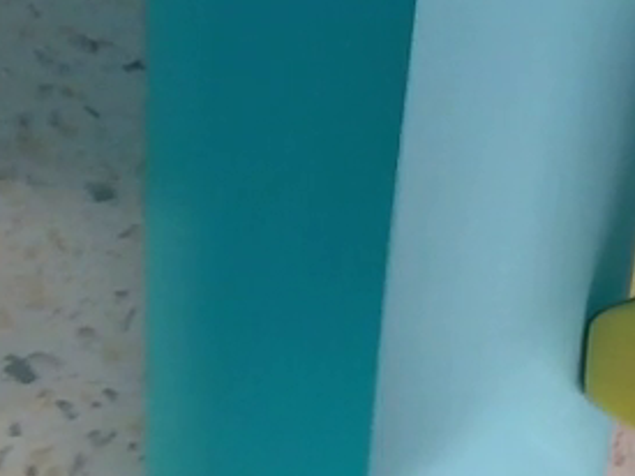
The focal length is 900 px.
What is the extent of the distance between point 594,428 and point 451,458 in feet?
0.120

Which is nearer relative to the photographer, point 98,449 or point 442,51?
point 442,51

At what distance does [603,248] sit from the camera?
13.7 centimetres

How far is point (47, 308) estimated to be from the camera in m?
0.126

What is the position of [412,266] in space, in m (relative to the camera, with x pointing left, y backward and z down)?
(-0.012, -0.111, 0.004)

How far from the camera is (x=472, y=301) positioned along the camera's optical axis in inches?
4.65

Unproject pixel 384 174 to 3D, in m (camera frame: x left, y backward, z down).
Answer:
(-0.008, -0.105, -0.007)

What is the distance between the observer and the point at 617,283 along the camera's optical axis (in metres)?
0.143

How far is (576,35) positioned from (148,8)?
0.191ft

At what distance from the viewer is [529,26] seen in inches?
4.41

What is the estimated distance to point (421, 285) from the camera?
11.2cm

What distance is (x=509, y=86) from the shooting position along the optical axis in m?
0.111

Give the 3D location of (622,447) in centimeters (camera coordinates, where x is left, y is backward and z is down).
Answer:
(-9.2, -25.8, 6.2)

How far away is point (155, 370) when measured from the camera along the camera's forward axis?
138 mm

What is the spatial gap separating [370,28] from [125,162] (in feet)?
0.145

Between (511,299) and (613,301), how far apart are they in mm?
29

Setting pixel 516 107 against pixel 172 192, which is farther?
pixel 172 192

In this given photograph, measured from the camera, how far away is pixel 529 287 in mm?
125

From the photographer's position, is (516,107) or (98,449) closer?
(516,107)
